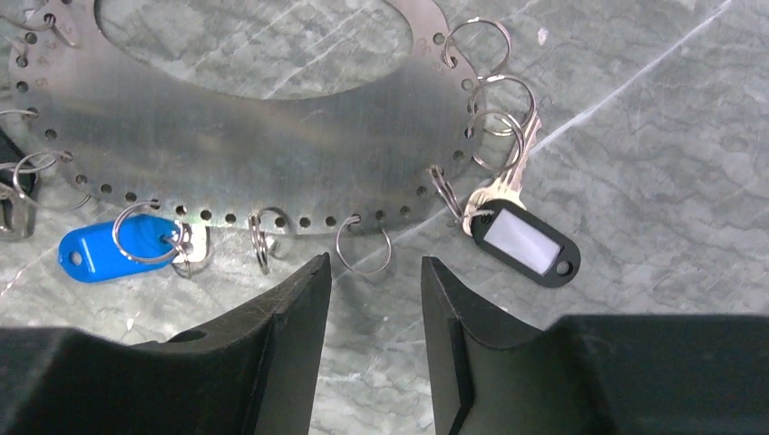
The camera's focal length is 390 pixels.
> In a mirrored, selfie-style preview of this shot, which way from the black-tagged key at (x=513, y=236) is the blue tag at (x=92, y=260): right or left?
right
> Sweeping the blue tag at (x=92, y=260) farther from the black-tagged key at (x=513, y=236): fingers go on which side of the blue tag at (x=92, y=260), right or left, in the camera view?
right
